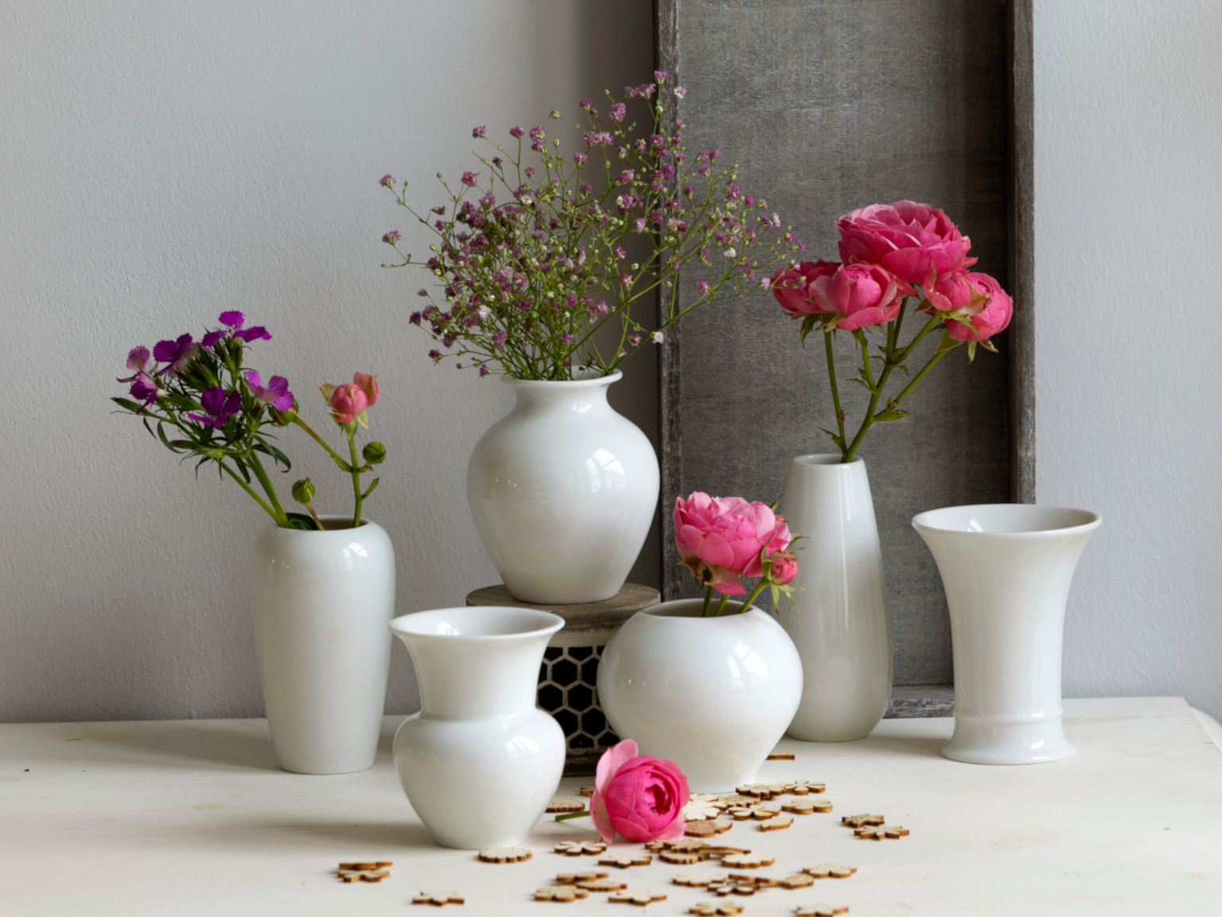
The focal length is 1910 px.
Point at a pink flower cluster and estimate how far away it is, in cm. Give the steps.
Position in the image: (896, 274)
Edges: (776, 271), (998, 284)
Apparent size = √((998 − 776)² + (284 − 271)²) = 222 px
Actual size ≈ 9.0 cm
Distance from the camera = focal length × actual size / apparent size = 1910 × 9.0 / 222 = 77.4 cm
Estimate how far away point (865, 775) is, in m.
0.772
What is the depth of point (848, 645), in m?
0.799
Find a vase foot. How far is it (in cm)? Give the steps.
Position in the image: (1007, 743)
Edges: (943, 746), (1072, 745)
Apparent size = √((1072 − 943)² + (746 − 745)²) = 129 px
Actual size ≈ 5.3 cm
Distance from the camera = focal length × actual size / apparent size = 1910 × 5.3 / 129 = 78.5 cm
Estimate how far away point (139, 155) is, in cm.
87.4
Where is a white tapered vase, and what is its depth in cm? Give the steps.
Position in the image: (1006, 624)
Edges: (1006, 504), (1008, 763)
Apparent size = √((1008 − 1006)² + (763 − 504)²) = 259 px
Actual size ≈ 10.5 cm
Distance from the camera = focal length × actual size / apparent size = 1910 × 10.5 / 259 = 77.4 cm
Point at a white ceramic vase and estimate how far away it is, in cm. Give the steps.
Position in the image: (837, 599)
Edges: (827, 455), (845, 739)
Apparent size = √((845 − 827)² + (739 − 455)²) = 285 px
Actual size ≈ 11.9 cm
Distance from the camera = focal length × actual size / apparent size = 1910 × 11.9 / 285 = 79.8 cm
